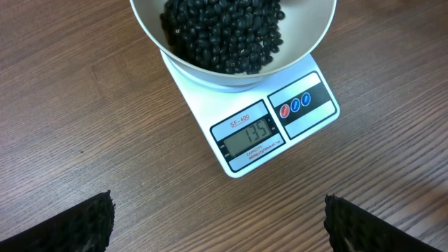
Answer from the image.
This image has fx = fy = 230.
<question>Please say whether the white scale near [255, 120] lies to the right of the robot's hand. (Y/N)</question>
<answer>Y</answer>
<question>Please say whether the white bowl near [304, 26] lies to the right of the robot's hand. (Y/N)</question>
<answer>Y</answer>
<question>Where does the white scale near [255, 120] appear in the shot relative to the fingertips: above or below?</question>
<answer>above</answer>
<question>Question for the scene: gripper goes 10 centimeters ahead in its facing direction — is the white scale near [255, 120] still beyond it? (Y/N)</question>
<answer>Y</answer>
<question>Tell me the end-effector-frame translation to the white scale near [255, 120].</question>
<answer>right: 3.4 centimeters / down: 3.0 centimeters / forward: 15.5 centimeters</answer>
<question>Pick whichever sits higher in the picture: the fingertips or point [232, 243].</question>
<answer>the fingertips</answer>
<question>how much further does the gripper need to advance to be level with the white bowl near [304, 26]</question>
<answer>16.4 centimeters</answer>
